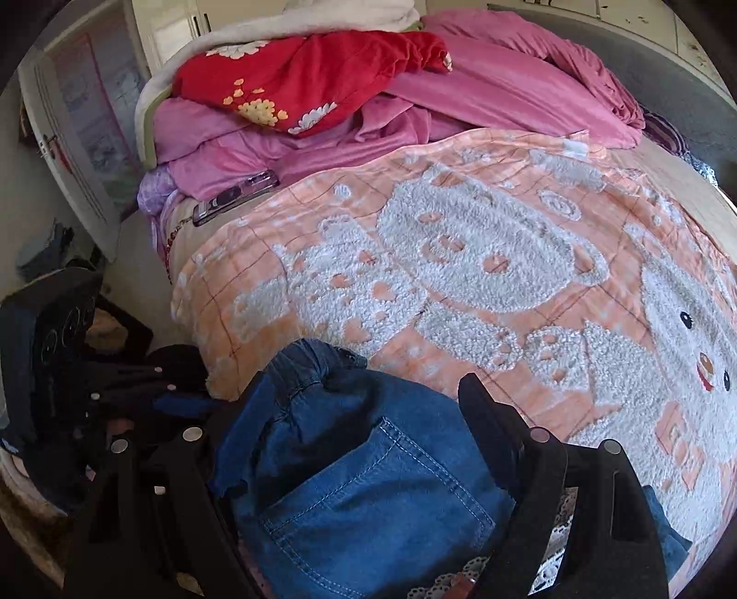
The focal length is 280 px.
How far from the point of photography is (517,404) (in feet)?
0.539

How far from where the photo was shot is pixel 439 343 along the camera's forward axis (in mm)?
204

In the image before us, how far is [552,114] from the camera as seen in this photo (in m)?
0.395

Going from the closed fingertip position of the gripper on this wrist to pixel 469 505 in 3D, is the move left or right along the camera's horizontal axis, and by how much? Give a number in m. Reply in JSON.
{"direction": "right", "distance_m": 0.054}

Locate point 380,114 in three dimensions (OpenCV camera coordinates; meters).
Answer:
(0.024, -0.306, 0.386)

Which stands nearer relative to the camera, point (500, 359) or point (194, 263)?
point (500, 359)

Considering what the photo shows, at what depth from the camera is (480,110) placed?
40.8cm

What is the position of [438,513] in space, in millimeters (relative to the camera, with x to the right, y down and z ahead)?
(38, 111, 115)

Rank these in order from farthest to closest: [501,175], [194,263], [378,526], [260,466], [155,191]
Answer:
[155,191] → [501,175] → [194,263] → [260,466] → [378,526]

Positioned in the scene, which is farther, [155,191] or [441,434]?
[155,191]

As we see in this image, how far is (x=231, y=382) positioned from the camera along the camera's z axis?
0.704 ft

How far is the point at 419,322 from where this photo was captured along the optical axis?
21.9cm

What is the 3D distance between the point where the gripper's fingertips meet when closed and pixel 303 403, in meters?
0.038

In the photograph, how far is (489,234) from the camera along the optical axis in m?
0.265

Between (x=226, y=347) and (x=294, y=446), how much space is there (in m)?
0.136

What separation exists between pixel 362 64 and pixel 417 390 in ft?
1.539

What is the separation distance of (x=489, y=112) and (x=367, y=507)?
0.599 meters

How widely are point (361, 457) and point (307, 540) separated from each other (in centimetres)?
6.3

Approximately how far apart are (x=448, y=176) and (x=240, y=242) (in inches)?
10.60

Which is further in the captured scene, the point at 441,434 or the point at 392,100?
the point at 392,100

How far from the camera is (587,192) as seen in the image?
0.311 m

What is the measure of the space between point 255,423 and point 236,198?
410 mm

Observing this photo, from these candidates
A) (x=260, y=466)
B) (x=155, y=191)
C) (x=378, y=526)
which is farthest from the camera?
(x=155, y=191)

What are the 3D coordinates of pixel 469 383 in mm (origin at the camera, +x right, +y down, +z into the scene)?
(41, 32, 105)

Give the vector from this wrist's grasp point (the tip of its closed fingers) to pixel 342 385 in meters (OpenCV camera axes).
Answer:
(-0.013, 0.007, 0.013)

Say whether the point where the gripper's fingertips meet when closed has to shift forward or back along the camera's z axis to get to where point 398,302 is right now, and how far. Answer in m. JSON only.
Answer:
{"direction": "forward", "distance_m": 0.104}

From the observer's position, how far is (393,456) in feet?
0.408
